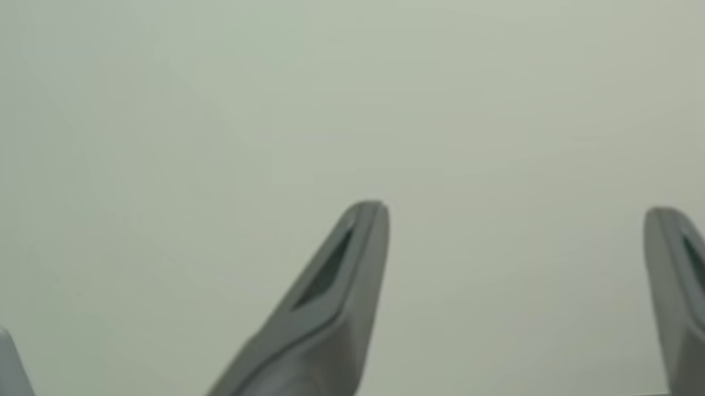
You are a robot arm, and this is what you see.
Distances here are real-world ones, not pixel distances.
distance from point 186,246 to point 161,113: 6.6 inches.
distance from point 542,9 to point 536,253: 11.2 inches.
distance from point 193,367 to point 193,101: 14.4 inches.
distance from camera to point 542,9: 26.2 inches.
